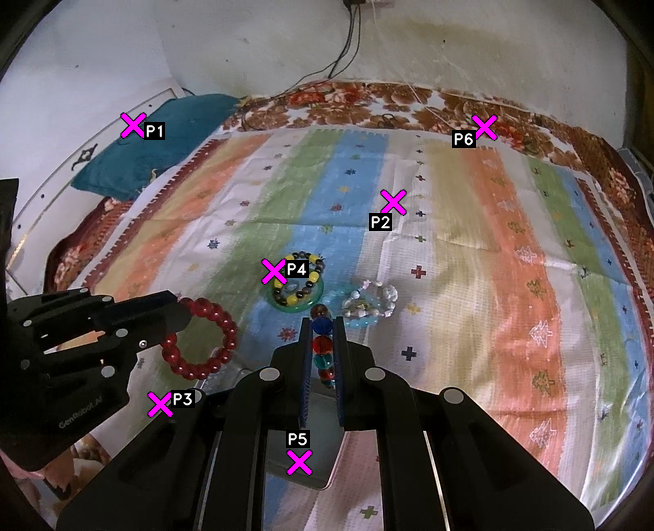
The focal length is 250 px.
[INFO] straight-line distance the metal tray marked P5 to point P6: 0.864m
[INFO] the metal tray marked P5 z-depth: 0.188m
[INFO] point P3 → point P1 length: 1.094m
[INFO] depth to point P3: 0.224m
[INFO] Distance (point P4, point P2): 0.226m
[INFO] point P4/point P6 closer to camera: point P4
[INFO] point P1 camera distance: 0.698m
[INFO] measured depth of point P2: 0.404m
